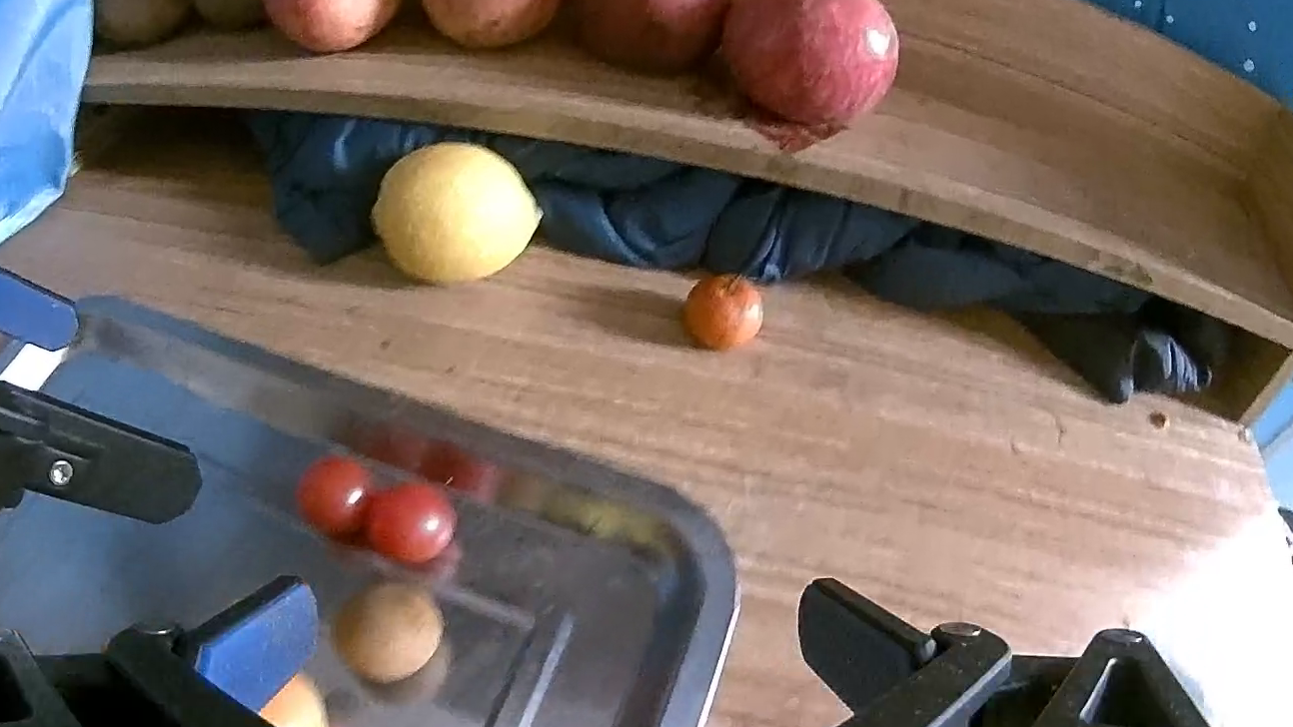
(1) Compared with the lemon, is the small orange-red fruit at 723,311 the object that calls for a narrower grip from the robot hand?
Solution: yes
(2) If the camera photo were rotated 180 degrees, which side of the small orange-red fruit at 723,311 would the lemon appear on: right or left?
Solution: right
(3) Tallying items from right to left across the image, does the small orange-red fruit at 723,311 get tallied before the lemon?
Solution: yes
(4) Two boxes are each made to snugly fit one item, the lemon or the small orange-red fruit at 723,311. Which box is made for the lemon, the bigger box or the smaller box?
Solution: the bigger box
